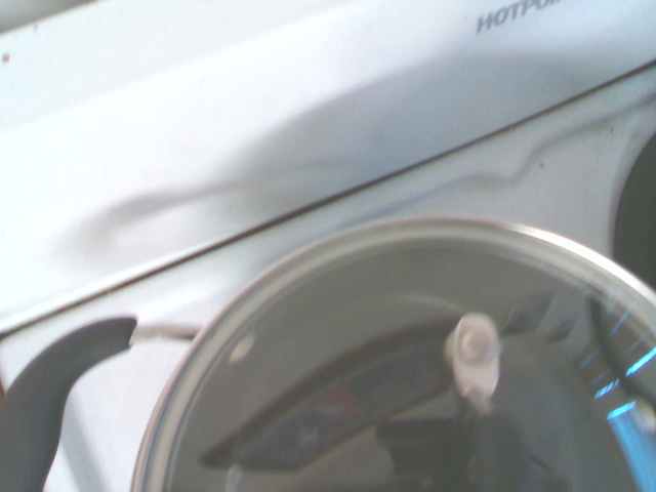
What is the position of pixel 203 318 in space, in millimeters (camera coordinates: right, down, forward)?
(-55, 34, 271)

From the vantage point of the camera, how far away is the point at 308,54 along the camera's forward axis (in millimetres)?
191

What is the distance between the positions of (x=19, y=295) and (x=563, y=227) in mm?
237

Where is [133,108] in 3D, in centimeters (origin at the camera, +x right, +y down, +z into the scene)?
(-5.5, -3.7, 17.7)

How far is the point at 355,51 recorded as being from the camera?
7.90 inches

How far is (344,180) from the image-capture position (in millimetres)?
274

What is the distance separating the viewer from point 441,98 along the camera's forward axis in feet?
0.82

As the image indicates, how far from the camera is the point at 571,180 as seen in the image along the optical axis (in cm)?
30.1

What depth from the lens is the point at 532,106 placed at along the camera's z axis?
0.951 feet

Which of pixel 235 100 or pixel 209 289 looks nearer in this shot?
pixel 235 100

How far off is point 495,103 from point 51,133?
7.18 inches

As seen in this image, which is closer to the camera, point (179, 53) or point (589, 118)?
point (179, 53)

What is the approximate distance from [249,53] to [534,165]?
0.563 feet

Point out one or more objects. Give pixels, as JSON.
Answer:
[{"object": "lid", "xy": [410, 359]}]

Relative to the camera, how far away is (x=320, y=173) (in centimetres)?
25.9

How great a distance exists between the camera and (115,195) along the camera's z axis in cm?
20.9

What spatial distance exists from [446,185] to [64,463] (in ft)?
0.67
